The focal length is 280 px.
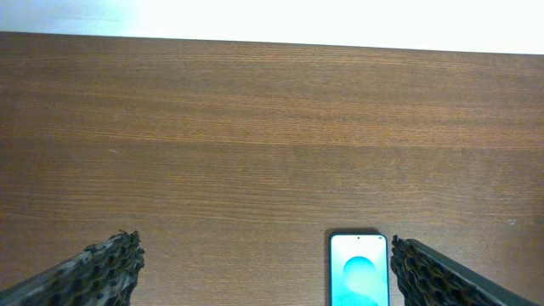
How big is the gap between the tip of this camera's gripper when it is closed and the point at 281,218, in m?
0.275

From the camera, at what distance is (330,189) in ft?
1.228

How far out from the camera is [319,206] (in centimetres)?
37.0

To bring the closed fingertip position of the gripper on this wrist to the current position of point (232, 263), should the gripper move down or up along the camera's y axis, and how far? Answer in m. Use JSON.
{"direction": "down", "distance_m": 0.107}

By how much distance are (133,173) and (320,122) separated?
261mm

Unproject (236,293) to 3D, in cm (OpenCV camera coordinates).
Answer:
(-4.5, 17.7, 34.8)

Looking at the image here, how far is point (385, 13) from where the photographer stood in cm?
37.1

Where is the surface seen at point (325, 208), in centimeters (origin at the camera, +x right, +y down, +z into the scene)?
(7.0, 7.4, 37.0)

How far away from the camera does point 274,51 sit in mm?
398

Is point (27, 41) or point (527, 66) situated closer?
point (27, 41)

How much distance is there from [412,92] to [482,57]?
12.9 cm

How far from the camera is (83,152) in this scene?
0.364 m

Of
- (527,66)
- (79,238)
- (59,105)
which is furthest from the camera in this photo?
(527,66)

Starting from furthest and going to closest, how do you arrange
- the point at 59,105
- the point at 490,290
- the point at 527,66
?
the point at 527,66, the point at 59,105, the point at 490,290

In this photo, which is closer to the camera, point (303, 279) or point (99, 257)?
point (99, 257)

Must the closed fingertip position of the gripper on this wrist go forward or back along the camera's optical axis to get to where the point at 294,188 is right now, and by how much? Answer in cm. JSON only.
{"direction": "forward", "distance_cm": 27.7}

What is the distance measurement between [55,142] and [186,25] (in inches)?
9.26

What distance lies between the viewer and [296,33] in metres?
0.391

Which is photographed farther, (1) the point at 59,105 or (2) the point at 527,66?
(2) the point at 527,66

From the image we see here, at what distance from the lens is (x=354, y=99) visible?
15.54 inches

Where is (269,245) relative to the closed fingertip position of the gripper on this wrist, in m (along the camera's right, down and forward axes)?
(-0.004, 0.085, 0.264)

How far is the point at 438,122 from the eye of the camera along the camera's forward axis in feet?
1.301

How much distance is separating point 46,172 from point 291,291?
0.354 metres

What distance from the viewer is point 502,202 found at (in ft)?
1.262

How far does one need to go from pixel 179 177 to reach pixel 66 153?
15.3 centimetres

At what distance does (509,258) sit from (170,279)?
1.489ft

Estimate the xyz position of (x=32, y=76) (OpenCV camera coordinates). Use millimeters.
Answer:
(-328, -105, 374)
